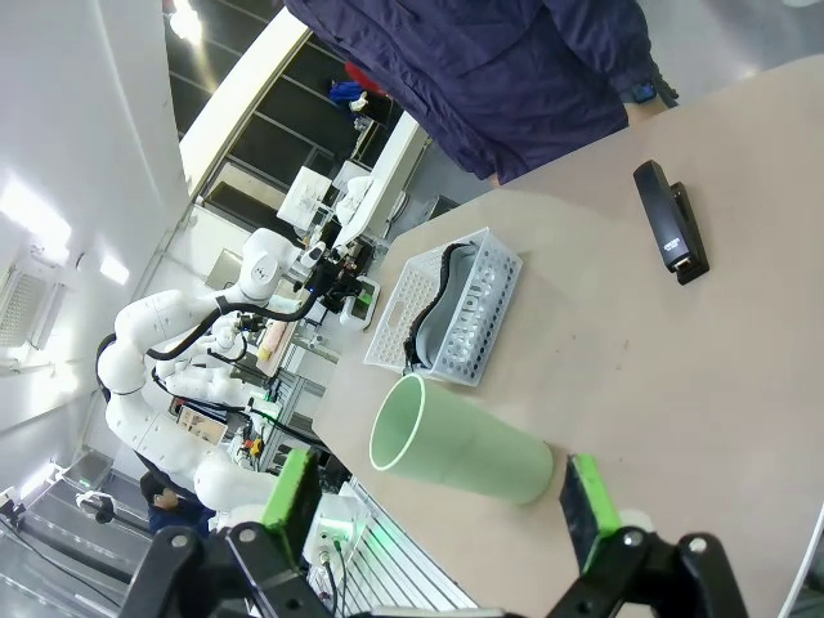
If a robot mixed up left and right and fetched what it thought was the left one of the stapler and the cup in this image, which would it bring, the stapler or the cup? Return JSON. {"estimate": "the stapler"}
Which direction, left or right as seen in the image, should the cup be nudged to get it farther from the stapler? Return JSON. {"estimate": "left"}
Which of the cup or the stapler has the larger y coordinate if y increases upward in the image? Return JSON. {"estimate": "the stapler"}
